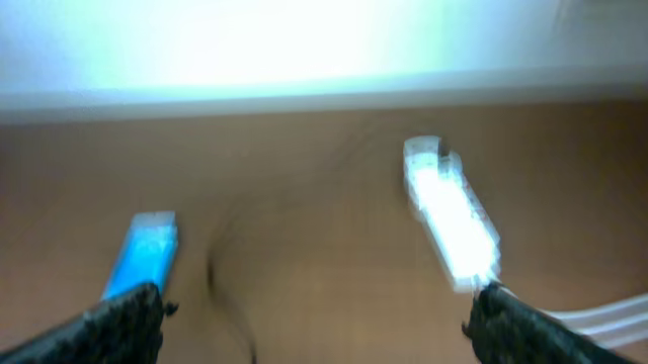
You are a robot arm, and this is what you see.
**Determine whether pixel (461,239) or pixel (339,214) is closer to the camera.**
Pixel (461,239)

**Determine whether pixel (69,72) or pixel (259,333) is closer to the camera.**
Pixel (259,333)

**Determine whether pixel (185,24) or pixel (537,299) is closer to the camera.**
Pixel (537,299)

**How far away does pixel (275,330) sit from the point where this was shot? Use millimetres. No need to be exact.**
399 millimeters

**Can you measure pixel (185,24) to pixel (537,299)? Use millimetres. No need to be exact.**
733 millimeters

